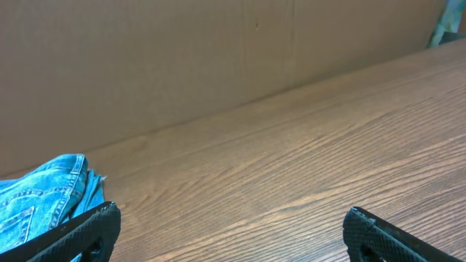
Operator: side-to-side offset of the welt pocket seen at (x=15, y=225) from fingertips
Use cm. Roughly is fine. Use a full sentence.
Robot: The sideways correction needed to align the end effector with the welt pocket seen at (x=15, y=225) is 28 cm to the left.
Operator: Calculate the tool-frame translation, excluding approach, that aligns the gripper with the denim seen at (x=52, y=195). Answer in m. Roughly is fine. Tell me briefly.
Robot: Shift 0.26 m to the left and 0.16 m down.
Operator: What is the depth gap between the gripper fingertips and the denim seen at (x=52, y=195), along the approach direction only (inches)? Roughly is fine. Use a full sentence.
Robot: Moving straight along its axis, the tool tip reaches the level of the denim seen at (x=52, y=195) after 8 in.
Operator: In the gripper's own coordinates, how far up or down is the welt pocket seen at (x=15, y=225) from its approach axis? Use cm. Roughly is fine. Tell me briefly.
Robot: It's 17 cm down in the gripper's frame.
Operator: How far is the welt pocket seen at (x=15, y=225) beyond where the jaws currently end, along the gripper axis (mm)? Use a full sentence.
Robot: Moving straight along its axis, the tool tip reaches the level of the welt pocket seen at (x=15, y=225) after 149 mm.
